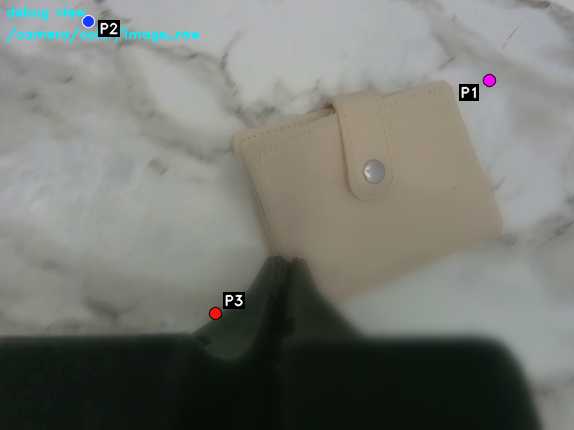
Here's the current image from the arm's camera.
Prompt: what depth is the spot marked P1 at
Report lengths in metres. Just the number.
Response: 0.19

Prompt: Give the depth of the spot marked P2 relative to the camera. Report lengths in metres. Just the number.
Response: 0.16

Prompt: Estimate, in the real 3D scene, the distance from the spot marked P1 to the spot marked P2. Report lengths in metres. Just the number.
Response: 0.18

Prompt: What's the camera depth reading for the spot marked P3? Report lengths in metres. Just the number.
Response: 0.16

